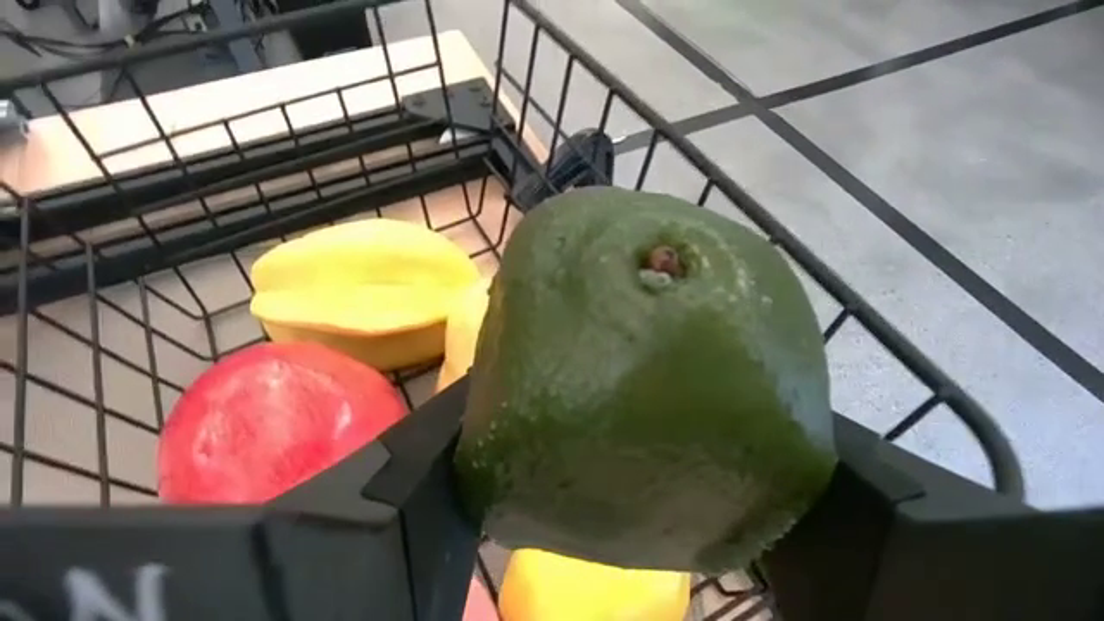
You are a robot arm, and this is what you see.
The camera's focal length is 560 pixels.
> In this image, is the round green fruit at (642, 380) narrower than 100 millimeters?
yep
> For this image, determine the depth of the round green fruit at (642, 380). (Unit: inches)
2.6
